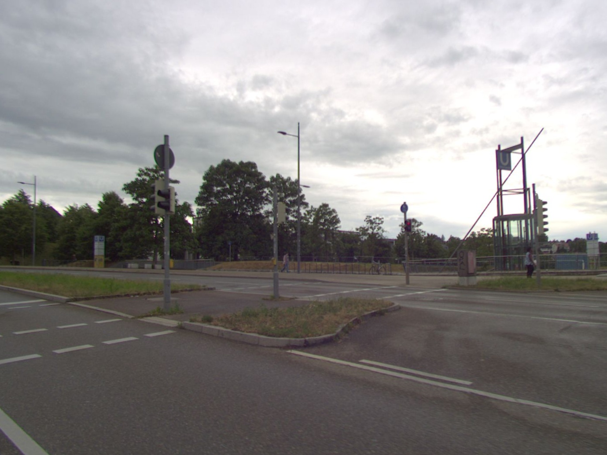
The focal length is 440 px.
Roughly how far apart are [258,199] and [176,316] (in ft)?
160

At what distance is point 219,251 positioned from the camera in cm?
5532

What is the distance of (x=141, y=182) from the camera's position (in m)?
49.1

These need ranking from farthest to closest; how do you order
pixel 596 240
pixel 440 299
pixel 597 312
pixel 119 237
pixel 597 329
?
pixel 119 237 > pixel 596 240 > pixel 440 299 > pixel 597 312 > pixel 597 329

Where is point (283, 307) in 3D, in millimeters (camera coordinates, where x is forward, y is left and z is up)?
(12816, 560, -2278)

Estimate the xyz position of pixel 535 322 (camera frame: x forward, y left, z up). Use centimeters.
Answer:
(919, -507, -201)

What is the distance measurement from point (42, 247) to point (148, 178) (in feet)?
81.0

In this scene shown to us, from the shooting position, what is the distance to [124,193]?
157 feet

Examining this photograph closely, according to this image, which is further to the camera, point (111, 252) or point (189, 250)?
point (111, 252)

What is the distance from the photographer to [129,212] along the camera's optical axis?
48.4 meters

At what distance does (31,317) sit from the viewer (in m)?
11.5

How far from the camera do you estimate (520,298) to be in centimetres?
1519

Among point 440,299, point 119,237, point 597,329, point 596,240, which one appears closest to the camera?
point 597,329

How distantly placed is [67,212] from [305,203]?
35.5m

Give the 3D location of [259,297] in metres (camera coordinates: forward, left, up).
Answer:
(16.25, 1.57, -2.52)

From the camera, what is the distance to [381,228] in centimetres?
7390

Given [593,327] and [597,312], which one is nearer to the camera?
[593,327]

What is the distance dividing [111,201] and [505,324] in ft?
184

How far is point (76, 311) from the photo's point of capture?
1224 centimetres

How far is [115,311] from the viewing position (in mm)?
11988

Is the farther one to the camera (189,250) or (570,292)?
(189,250)

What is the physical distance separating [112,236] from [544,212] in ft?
140

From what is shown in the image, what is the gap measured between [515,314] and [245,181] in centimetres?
5344
